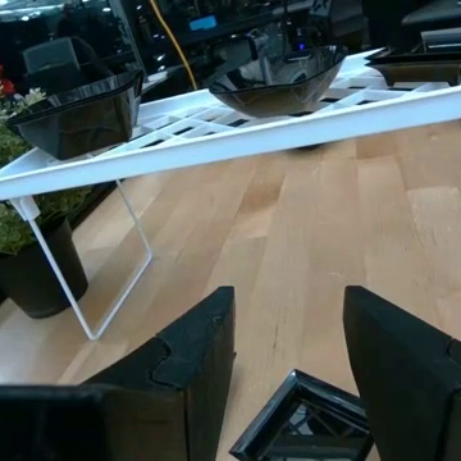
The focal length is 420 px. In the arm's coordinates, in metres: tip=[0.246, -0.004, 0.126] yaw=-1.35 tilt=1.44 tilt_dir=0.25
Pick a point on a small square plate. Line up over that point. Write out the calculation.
Small square plate: pixel (301, 416)
Going straight down, the gripper lands: below the picture
Gap right in the picture ≈ -0.011 m
Gap up in the picture ≈ 0.070 m
Picture right, in the arm's axes = (cos(yaw), sin(yaw)) = (cos(-1.35), sin(-1.35)) = (0.219, -0.976)
Picture up, in the arm's axes = (-sin(yaw), cos(yaw)) = (0.976, 0.219)
Move = gap right × picture right + gap up × picture up = -0.011 × (0.219, -0.976) + 0.070 × (0.976, 0.219) = (0.066, 0.026) m
New position = tip + move = (0.246, -0.004) + (0.066, 0.026) = (0.312, 0.022) m
Length of the move = √(0.066² + 0.026²) = 0.071 m
Lined up before moving (within 0.02 m)? 0.071 ≥ 0.02, so no
